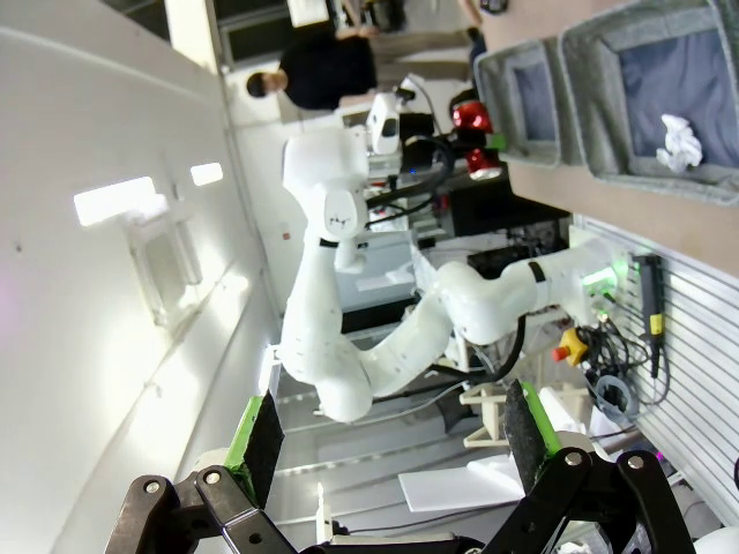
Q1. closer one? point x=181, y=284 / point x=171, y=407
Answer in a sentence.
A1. From the camera's viewpoint, the closer of point x=181, y=284 and point x=171, y=407 is point x=171, y=407.

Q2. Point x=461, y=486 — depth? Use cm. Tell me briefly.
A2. Measured from the camera, point x=461, y=486 is 102 cm away.

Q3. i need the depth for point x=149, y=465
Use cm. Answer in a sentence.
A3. Seen from the camera, point x=149, y=465 lies at a depth of 211 cm.

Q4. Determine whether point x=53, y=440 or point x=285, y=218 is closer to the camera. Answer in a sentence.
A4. Looking at point x=53, y=440 and point x=285, y=218, what sits nearer the lens is point x=53, y=440.

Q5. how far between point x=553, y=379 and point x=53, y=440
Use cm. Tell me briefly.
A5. Going straight from point x=553, y=379 to point x=53, y=440 covers 288 cm.

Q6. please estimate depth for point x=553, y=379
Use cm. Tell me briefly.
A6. The picture puts point x=553, y=379 at a depth of 259 cm.

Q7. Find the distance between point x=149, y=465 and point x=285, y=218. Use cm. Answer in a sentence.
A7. Measured point to point, point x=149, y=465 and point x=285, y=218 are 438 cm apart.

